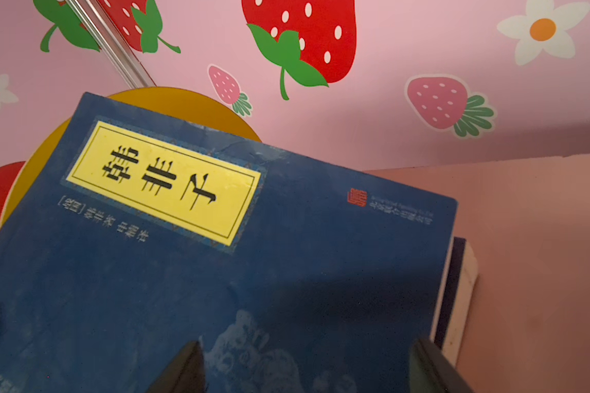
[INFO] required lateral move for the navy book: left
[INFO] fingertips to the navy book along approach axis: 5.2 cm
